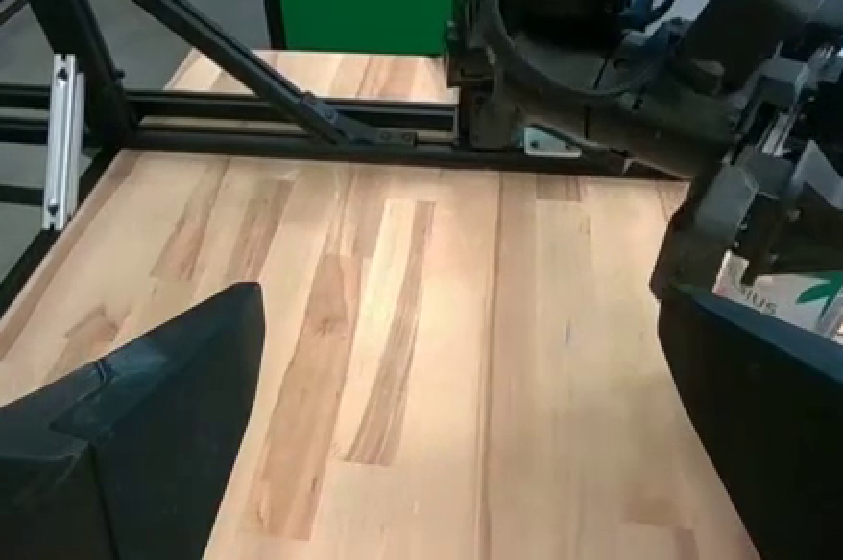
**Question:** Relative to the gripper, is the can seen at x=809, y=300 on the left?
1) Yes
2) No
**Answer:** 2)

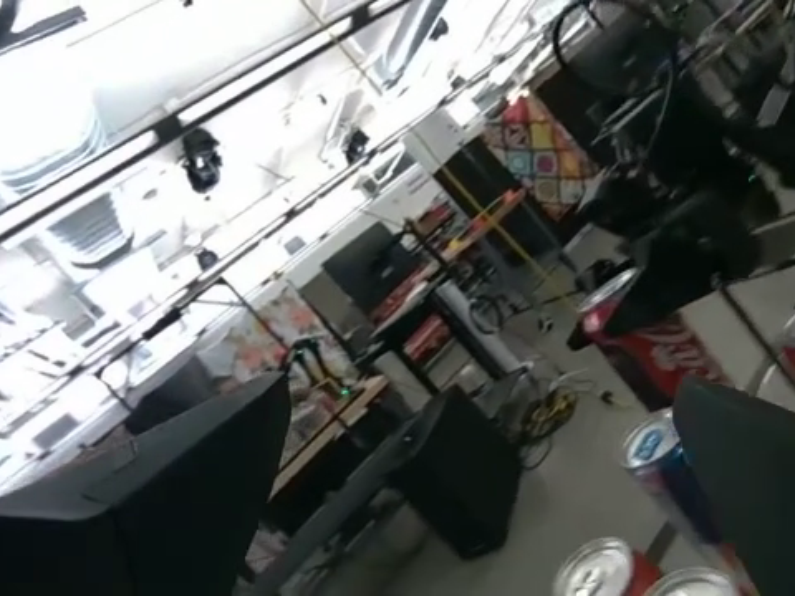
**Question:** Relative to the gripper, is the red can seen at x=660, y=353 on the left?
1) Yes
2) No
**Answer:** 2)

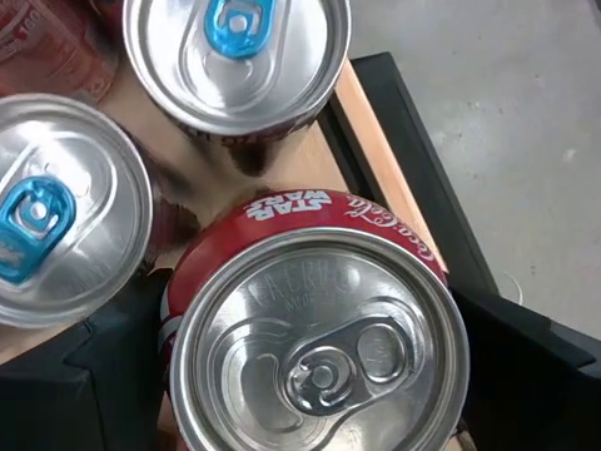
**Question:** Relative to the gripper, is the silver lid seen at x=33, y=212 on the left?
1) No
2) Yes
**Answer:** 2)

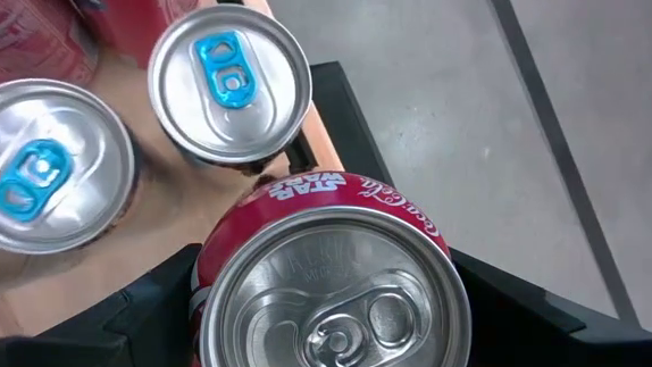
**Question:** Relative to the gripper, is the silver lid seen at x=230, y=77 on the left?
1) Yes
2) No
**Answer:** 1)

